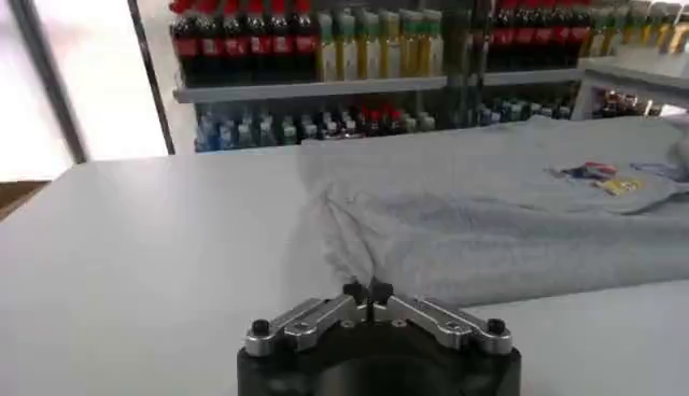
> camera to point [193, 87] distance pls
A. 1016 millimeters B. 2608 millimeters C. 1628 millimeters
A
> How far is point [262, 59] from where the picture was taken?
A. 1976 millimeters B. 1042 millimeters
B
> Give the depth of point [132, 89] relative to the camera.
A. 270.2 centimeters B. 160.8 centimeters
B
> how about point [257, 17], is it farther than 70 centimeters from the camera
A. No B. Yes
B
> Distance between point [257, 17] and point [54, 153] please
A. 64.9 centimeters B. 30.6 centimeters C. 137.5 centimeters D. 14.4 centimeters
C
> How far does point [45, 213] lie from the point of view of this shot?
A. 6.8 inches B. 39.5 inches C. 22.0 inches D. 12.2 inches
D
